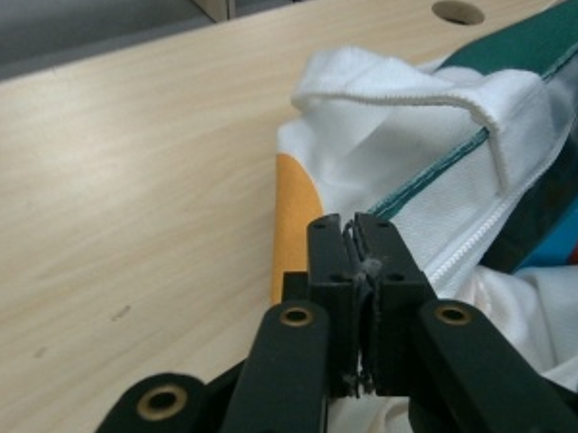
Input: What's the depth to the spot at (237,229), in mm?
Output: 216 mm.
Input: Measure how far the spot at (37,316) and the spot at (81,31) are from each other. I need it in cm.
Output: 148.7 cm.
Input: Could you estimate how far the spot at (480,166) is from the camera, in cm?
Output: 13.7 cm.
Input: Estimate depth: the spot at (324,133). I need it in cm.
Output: 19.5 cm.
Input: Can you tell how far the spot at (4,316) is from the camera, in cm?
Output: 18.4 cm.
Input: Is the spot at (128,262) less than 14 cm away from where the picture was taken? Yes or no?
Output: No.
